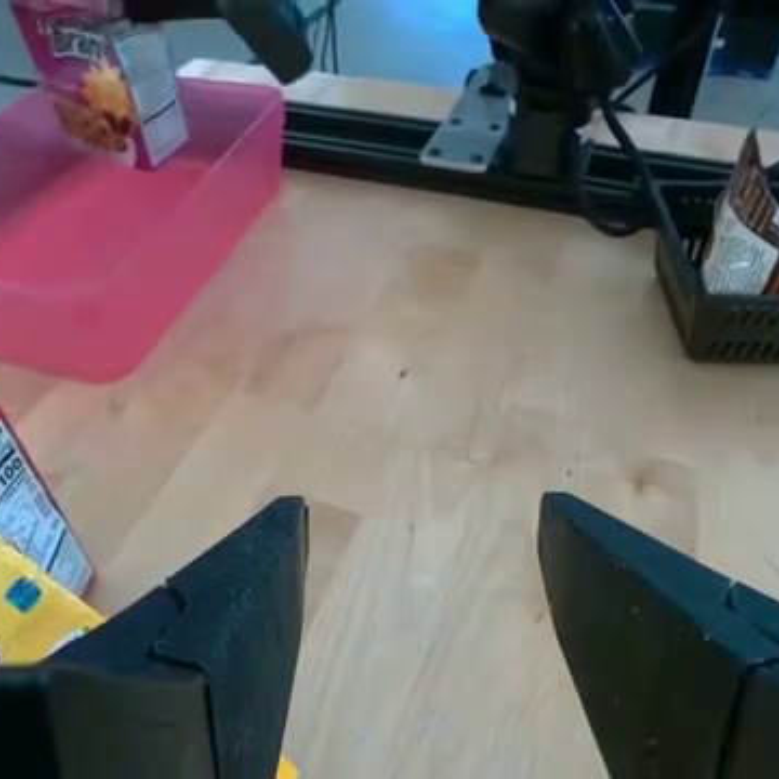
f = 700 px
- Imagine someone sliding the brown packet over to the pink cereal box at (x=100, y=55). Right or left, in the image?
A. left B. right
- A
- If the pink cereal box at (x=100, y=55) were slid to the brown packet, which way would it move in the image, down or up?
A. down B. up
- A
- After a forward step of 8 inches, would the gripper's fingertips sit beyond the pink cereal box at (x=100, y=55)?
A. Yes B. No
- B
